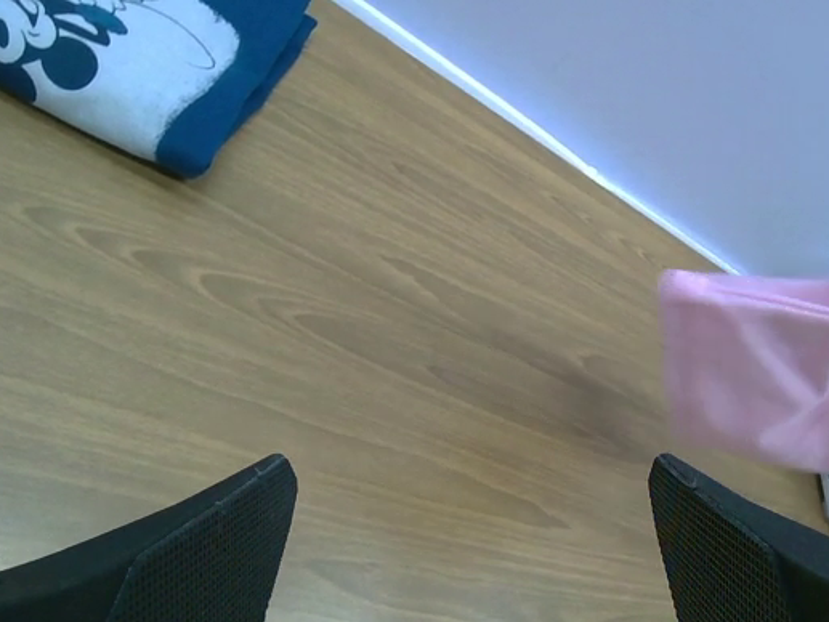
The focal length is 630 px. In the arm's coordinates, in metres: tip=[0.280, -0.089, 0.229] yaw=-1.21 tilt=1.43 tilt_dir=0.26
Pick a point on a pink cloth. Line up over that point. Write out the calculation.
Pink cloth: pixel (770, 343)
Spot straight below the gripper: (219, 609)
Offset right in the image ≈ 0.186 m
Offset up in the image ≈ 0.118 m
Image right, in the arm's axes = (cos(yaw), sin(yaw)) = (cos(-1.21), sin(-1.21)) = (0.353, -0.936)
Image up, in the arm's axes = (-sin(yaw), cos(yaw)) = (0.936, 0.353)
Move = offset right × image right + offset up × image up = 0.186 × (0.353, -0.936) + 0.118 × (0.936, 0.353) = (0.176, -0.132) m
Goal = tip + move = (0.280, -0.089) + (0.176, -0.132) = (0.456, -0.221) m
Distance to move = √(0.176² + (-0.132)²) = 0.220 m
Lined up before moving (within 0.02 m)? 0.220 ≥ 0.02, so no
